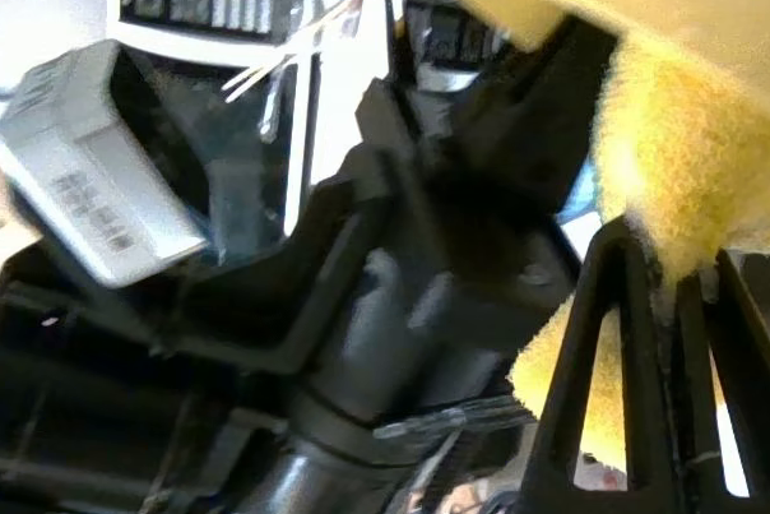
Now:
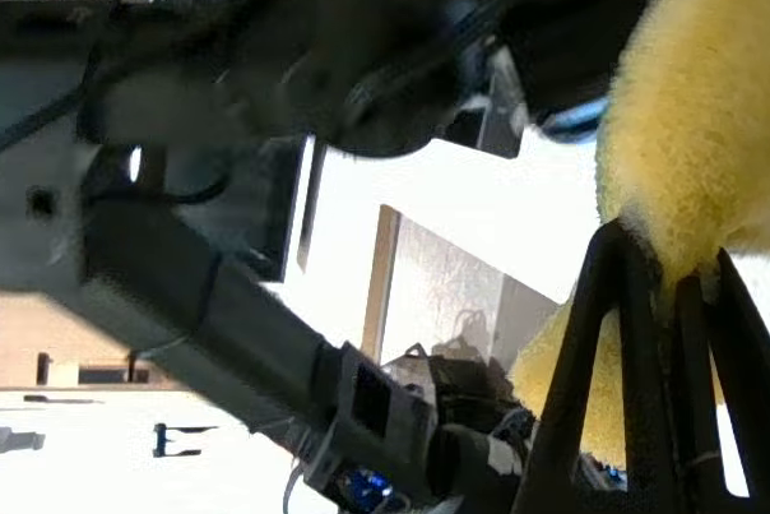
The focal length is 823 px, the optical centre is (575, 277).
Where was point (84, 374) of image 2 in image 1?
hidden
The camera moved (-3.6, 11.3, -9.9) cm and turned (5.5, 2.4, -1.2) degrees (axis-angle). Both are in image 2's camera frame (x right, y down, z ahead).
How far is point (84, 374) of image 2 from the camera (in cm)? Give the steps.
Match in image 1: hidden, so can't triangulate
Estimated depth ~ 315.0 cm
